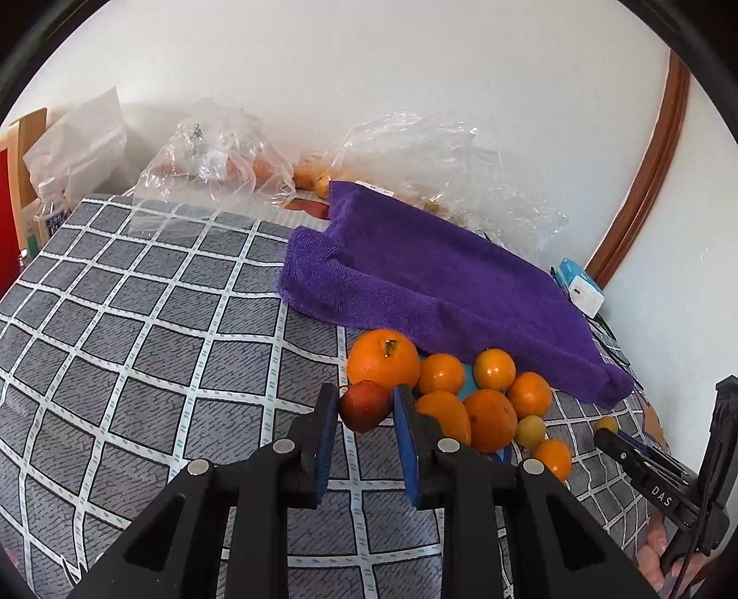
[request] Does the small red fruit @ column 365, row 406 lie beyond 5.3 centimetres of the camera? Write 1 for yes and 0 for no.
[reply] 1
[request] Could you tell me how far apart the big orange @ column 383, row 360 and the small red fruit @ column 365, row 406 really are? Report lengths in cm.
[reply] 4.1
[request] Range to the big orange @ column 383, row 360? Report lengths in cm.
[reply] 14.6
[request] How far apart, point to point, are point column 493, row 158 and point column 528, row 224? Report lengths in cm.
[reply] 13.5
